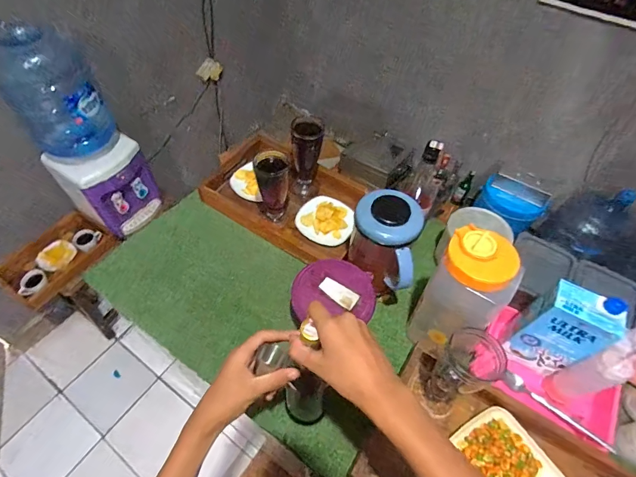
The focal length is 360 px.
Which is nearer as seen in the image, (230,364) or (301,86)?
(230,364)

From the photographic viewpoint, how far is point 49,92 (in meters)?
1.06

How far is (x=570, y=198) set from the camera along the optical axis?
167.9cm

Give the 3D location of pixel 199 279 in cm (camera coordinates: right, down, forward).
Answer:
(-26.3, 9.2, 77.1)

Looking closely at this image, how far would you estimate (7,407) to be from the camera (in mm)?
1468

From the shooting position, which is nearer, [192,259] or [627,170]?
[192,259]

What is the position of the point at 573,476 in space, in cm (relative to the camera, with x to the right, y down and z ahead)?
(41.6, 39.1, 61.0)

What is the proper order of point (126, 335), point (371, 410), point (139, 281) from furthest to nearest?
point (126, 335) → point (139, 281) → point (371, 410)

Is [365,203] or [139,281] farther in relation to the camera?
[139,281]

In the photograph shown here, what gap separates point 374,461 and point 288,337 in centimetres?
29.8

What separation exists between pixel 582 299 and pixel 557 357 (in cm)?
12.4

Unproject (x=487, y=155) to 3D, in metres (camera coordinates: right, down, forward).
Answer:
(0.852, -0.418, 1.863)

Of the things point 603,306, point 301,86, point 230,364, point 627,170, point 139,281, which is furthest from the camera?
point 301,86

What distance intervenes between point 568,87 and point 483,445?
158.7cm

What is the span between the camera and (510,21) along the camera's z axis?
62.10 inches

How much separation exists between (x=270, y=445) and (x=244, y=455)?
11.91 inches

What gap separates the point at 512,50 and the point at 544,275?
134.4 cm

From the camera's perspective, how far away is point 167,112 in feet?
6.04

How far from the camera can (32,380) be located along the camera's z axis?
61.11 inches

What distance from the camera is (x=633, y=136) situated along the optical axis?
149.4 centimetres

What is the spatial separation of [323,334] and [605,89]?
1.72 m

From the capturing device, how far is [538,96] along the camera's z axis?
1.65 meters

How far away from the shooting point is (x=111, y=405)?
1.54 metres
